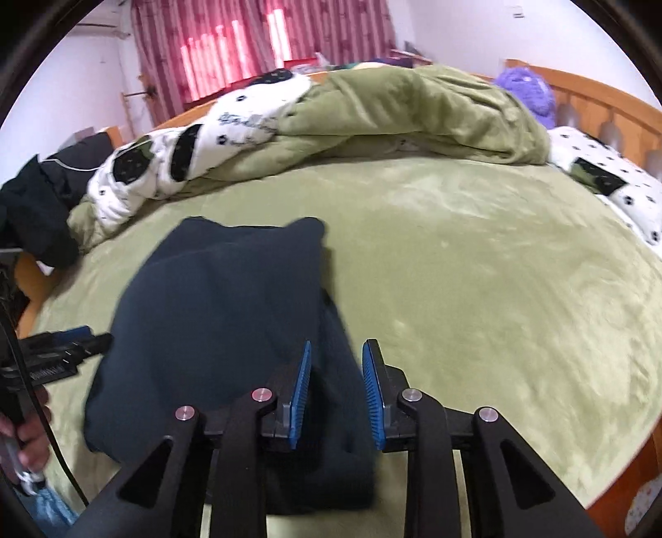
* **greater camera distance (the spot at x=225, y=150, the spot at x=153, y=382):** spot at x=225, y=150
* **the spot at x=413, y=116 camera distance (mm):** 483
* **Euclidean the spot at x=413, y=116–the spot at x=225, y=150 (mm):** 456
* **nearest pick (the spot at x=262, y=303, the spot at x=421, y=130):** spot at x=262, y=303
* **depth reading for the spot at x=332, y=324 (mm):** 219
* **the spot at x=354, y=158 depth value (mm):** 590
